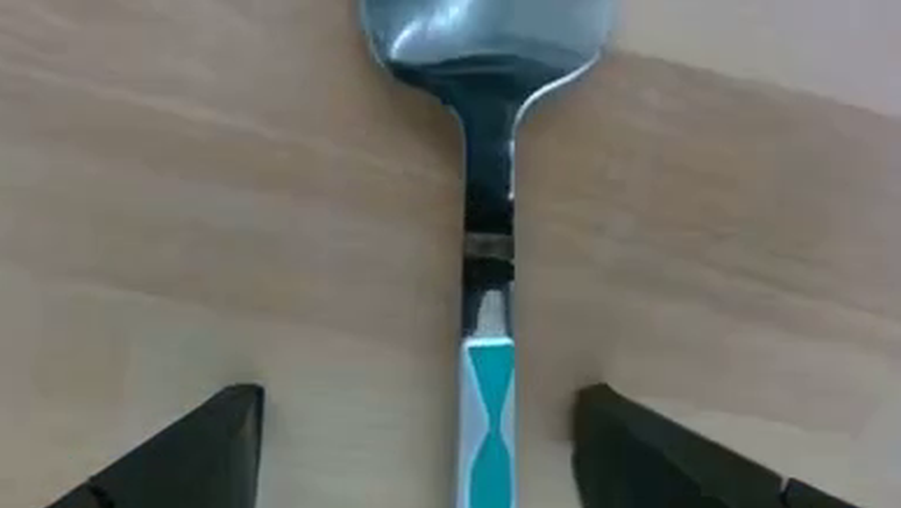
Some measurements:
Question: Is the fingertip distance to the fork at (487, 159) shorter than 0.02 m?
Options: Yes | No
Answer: No

